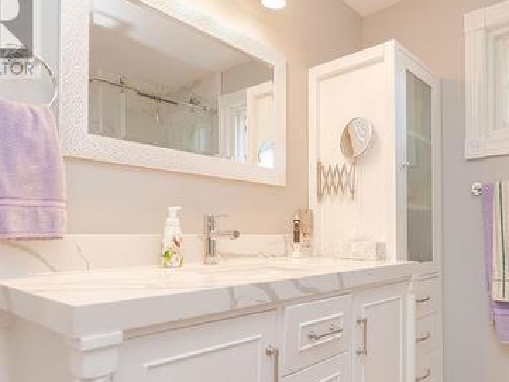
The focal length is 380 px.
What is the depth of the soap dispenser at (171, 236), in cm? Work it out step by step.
Opposite edges: (170, 206), (172, 267)
Real size ~ 19.5 cm
Apparent size = sqrt((172 - 170)**2 + (267 - 206)**2) = 61 px
Depth = focal length * real size / apparent size = 380 * 19.5 / 61 = 121.5 cm
